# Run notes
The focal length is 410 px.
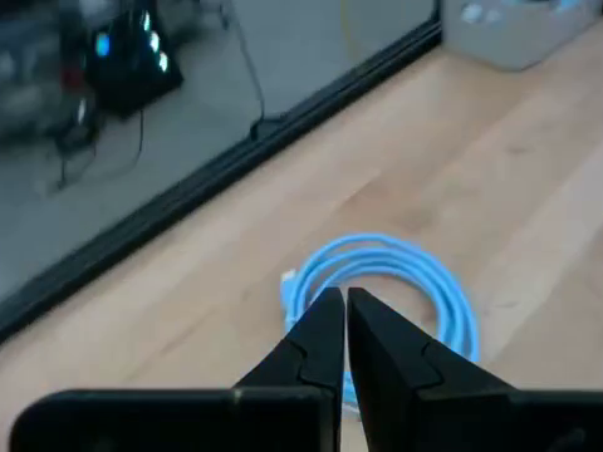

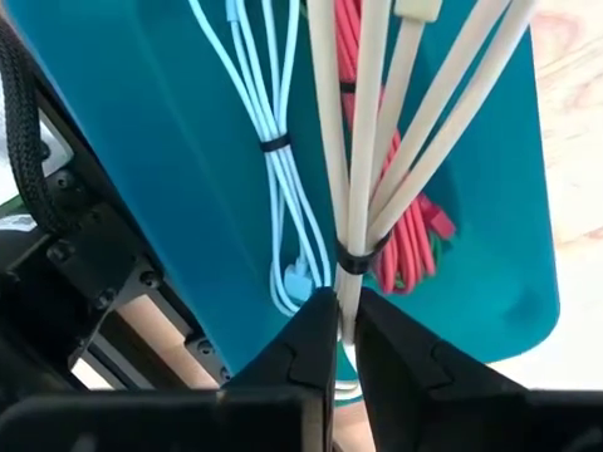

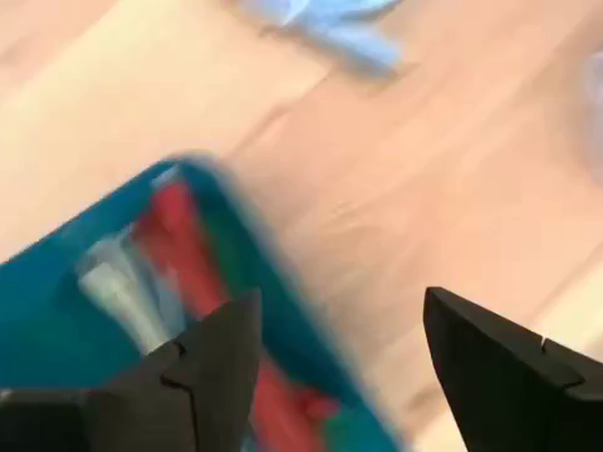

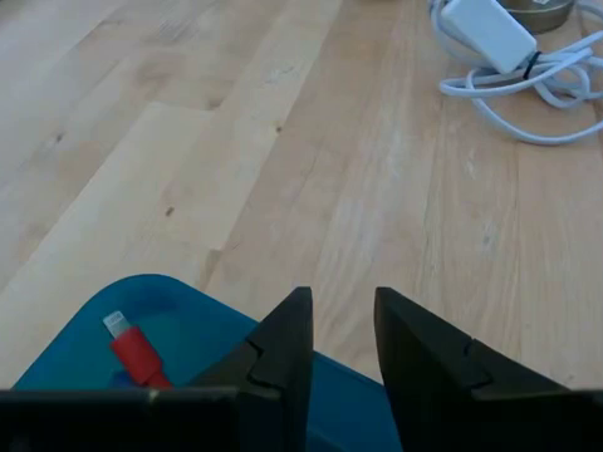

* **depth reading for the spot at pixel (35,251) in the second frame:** 12.2 centimetres.
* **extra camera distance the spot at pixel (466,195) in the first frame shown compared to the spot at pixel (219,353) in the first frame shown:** 6.2 centimetres.
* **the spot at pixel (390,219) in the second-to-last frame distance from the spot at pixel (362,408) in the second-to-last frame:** 11.4 centimetres.
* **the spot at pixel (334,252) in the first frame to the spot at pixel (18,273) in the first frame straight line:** 174.5 centimetres.
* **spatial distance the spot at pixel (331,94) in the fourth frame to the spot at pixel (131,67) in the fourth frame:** 14.8 centimetres.
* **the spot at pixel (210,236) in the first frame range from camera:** 40.7 centimetres.
